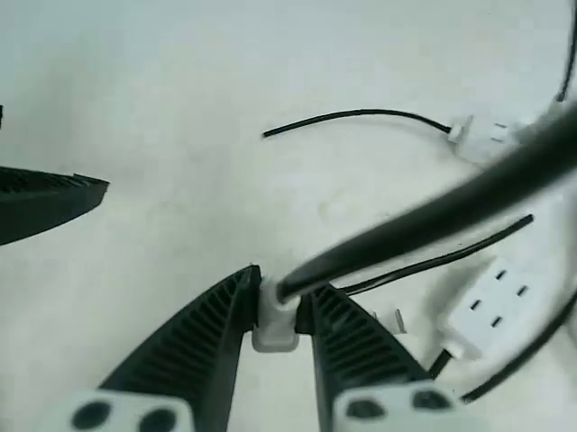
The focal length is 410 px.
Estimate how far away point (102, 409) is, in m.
0.073
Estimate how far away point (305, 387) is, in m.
0.218
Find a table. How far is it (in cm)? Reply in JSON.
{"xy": [180, 71], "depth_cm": 32.4}
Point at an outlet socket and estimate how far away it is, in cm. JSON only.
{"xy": [491, 310], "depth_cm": 22.6}
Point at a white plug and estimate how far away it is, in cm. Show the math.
Location: (272, 331)
Opposite edges: (257, 314), (296, 317)
Apparent size = √((296 − 257)² + (317 − 314)²) = 39 px
Physical size ≈ 1.2 cm
Depth = focal length × physical size / apparent size = 410 × 1.2 / 39 = 12.6 cm
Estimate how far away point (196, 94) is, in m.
0.313
